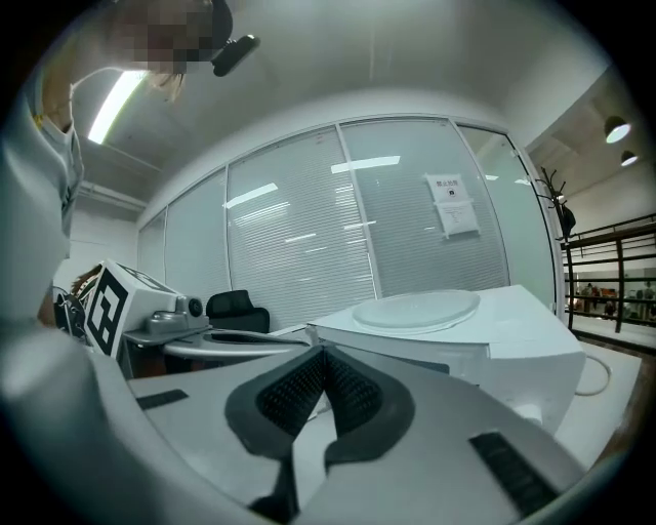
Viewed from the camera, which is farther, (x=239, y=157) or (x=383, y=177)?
(x=239, y=157)

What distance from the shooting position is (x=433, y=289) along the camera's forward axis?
34.16 inches

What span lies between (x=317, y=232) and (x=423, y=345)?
92.9 centimetres

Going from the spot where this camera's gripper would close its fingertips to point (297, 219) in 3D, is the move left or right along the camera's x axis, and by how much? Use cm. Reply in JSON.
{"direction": "left", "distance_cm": 20.6}

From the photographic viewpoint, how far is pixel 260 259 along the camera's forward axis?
106.0 cm

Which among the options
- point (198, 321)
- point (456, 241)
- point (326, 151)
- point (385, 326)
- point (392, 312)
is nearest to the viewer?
point (198, 321)

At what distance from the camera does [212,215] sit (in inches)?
46.07

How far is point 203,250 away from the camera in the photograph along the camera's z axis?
1.17 meters

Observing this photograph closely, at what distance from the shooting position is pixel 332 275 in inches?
38.19

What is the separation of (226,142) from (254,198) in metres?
0.99

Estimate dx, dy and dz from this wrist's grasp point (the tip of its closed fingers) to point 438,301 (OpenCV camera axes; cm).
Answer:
(25.6, 2.1, 19.9)

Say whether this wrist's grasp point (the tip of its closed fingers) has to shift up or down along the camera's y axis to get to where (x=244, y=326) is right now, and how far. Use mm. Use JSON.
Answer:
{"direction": "down", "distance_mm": 323}

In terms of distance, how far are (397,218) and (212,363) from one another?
1.07 m

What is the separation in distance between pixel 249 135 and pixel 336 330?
6.195 ft

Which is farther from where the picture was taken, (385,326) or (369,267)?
(369,267)

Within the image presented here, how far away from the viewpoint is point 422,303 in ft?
1.09

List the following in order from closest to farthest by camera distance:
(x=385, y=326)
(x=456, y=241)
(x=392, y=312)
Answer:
(x=385, y=326)
(x=392, y=312)
(x=456, y=241)

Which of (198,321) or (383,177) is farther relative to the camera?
(383,177)

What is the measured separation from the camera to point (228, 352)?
0.293ft

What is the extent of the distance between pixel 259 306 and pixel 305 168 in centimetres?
107.7

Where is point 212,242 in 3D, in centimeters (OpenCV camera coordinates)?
(-100.3, -23.4, 114.9)

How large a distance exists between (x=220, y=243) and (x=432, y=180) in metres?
1.70

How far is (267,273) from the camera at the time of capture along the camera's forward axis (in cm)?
104.5

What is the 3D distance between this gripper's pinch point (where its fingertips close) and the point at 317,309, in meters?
0.89

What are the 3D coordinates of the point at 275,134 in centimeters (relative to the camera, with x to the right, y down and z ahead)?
(-49.1, -124.0, 111.8)

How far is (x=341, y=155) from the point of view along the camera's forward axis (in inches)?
39.81

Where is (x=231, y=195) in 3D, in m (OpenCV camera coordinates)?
(-0.855, -0.651, 1.152)
